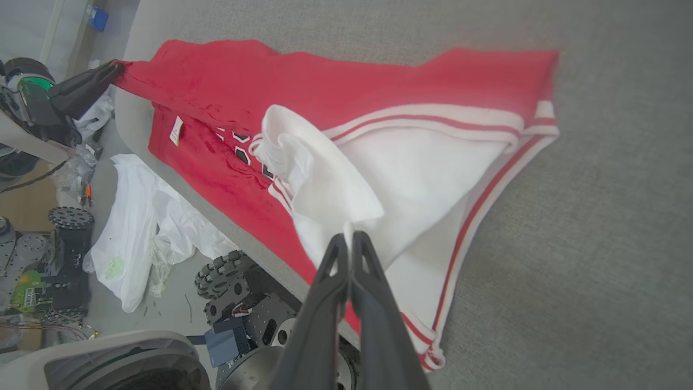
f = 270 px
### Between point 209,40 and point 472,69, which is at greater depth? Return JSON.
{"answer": "point 209,40"}

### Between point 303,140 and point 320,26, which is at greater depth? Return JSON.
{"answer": "point 320,26"}

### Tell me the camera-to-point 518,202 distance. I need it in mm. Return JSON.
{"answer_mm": 143}

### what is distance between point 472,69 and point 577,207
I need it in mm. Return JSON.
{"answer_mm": 92}

